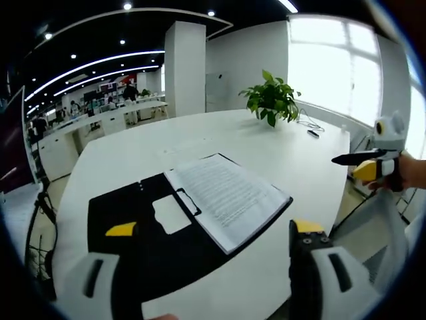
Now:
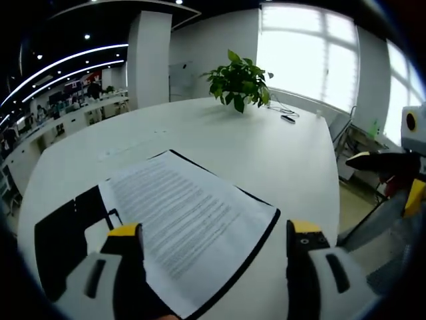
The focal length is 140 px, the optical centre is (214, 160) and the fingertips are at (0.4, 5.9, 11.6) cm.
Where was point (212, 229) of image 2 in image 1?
[250, 200]
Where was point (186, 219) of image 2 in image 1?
[234, 194]
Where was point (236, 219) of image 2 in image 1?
[265, 197]
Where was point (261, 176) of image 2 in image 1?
[284, 176]
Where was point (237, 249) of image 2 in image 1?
[265, 213]
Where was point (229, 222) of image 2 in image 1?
[260, 198]
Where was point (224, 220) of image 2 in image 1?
[257, 197]
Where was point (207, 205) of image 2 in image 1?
[247, 187]
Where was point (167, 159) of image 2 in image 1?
[217, 159]
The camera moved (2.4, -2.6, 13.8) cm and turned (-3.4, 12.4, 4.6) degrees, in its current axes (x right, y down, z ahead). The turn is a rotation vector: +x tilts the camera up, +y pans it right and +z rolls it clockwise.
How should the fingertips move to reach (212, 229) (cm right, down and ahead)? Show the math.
Match in image 1: (250, 200)
Lens distortion: small
Corrected for the turn = (250, 200) rotated by (3.4, -12.4, -4.6) degrees = (221, 188)
Parallax in y = 188 - 229 = -41 px
Pixels from centre = 188 - 160 = 28 px
Depth = (focal length * move down - pixels from centre * move ahead) / parallax = (140 * (-2.6) - 28 * 13.8) / (-41) = (-364 - 386.4) / (-41) = -750.4 / (-41) = 18.3 cm
Right of the camera: about -0.3 cm
Down from the camera: about 9.8 cm
From the fingertips = (right, down, depth) - fingertips = (-0.3, 9.8, 18.3) - (0.4, 5.9, 11.6) = (-0.7, 3.9, 6.7) cm
If I closed now, would that point be between the fingertips? no
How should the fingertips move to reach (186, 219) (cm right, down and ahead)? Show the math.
Match in image 1: (234, 194)
Lens distortion: too large to triangulate
Estimated depth: about 19.5 cm
Right of the camera: about -4.2 cm
Down from the camera: about 8.9 cm
From the fingertips = (right, down, depth) - fingertips = (-4.2, 8.9, 19.5) - (0.4, 5.9, 11.6) = (-4.6, 3.0, 7.9) cm
If I closed now, would that point be between the fingertips? no
